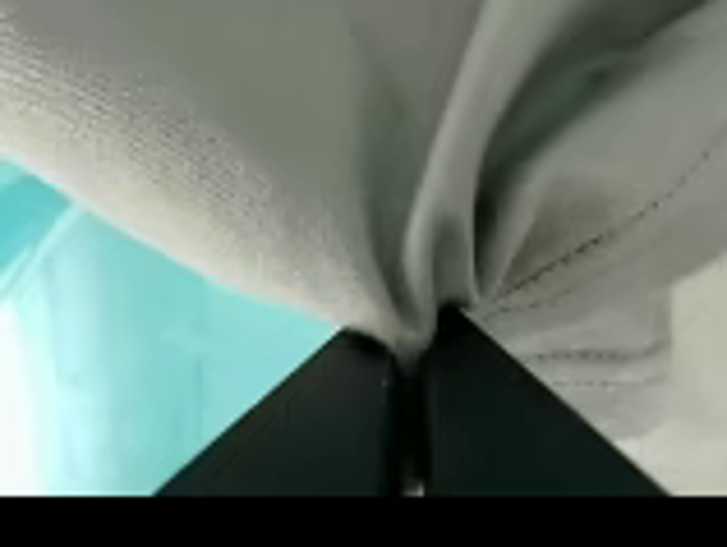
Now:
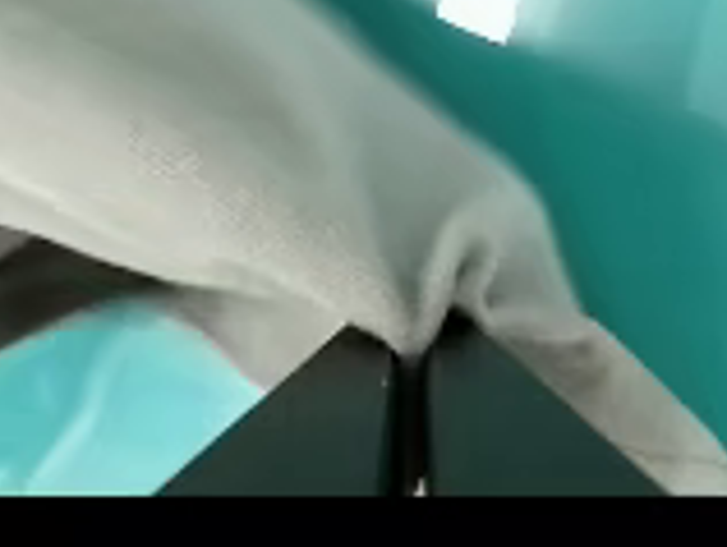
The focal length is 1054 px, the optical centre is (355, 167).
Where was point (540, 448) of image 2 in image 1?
on the gripper
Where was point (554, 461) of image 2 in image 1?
on the gripper
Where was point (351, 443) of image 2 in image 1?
on the gripper
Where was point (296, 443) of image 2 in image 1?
on the gripper
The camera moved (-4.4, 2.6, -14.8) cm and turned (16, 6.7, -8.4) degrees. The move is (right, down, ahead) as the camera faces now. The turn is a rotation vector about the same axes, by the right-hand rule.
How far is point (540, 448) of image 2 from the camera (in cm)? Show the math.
In image 1: it moves with the camera, so can't triangulate
Estimated depth ≈ 11.5 cm
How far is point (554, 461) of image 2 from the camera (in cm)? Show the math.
In image 1: it moves with the camera, so can't triangulate
Estimated depth ≈ 11.2 cm
